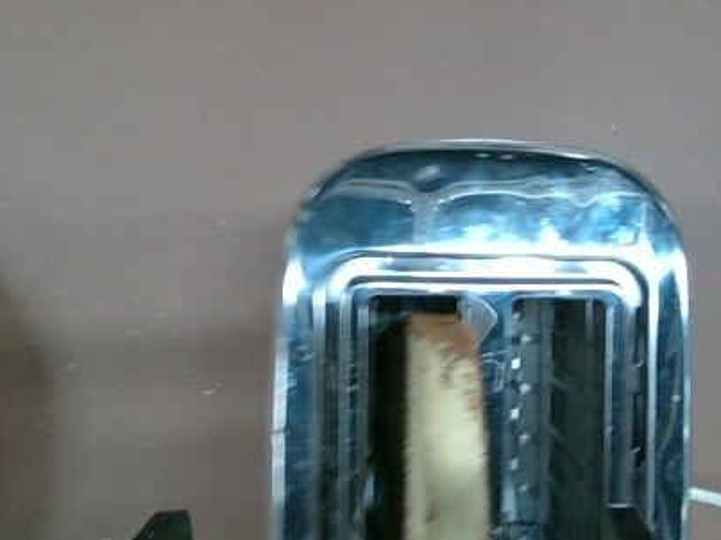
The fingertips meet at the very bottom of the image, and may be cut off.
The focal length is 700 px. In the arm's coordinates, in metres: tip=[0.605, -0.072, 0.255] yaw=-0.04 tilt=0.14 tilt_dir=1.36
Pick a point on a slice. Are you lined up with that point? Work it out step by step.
Slice: at (446, 440)
Spot straight below the gripper: (404, 461)
Error right in the picture ≈ 0.013 m
Error up in the picture ≈ 0.009 m
Picture right, in the arm's axes = (cos(yaw), sin(yaw)) = (cos(-0.04), sin(-0.04)) = (0.999, -0.040)
Picture up, in the arm's axes = (-sin(yaw), cos(yaw)) = (0.040, 0.999)
Move = error right * picture right + error up * picture up = 0.013 * (0.999, -0.040) + 0.009 * (0.040, 0.999) = (0.013, 0.008) m
Target = tip + move = (0.605, -0.072) + (0.013, 0.008) = (0.618, -0.064) m
Length of the move = sqrt(0.013^2 + 0.008^2) = 0.015 m
Lined up (within 0.02 m)? 0.015 < 0.02, so yes
